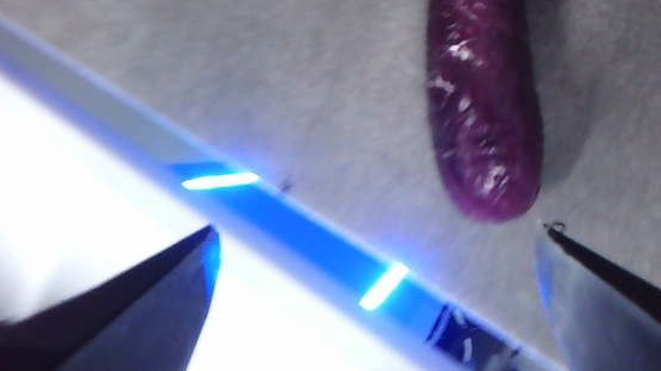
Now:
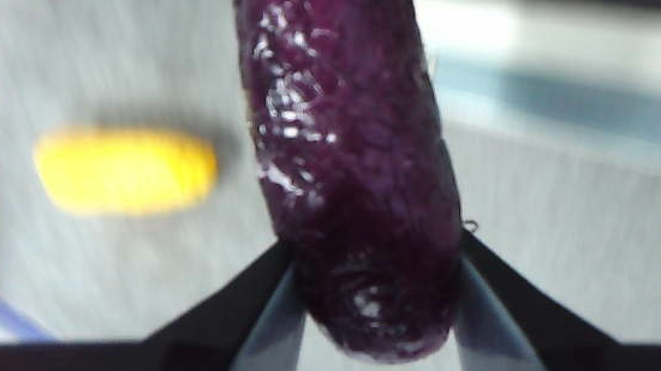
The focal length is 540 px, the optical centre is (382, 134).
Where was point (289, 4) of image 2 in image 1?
moved
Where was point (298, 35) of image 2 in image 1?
moved
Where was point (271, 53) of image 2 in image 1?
moved
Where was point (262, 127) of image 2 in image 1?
moved
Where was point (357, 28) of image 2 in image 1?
moved
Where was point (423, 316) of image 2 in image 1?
moved
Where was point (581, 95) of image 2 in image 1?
out of view
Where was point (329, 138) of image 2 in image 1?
moved
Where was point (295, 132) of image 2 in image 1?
moved
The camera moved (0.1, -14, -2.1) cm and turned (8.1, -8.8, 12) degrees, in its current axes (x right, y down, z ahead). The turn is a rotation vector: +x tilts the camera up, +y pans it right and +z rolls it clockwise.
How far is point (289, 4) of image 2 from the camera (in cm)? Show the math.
Match in image 1: it moved, so can't triangulate
Depth ≈ 9.2 cm
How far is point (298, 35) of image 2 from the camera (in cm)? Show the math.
Match in image 1: it moved, so can't triangulate
Depth ≈ 9.3 cm
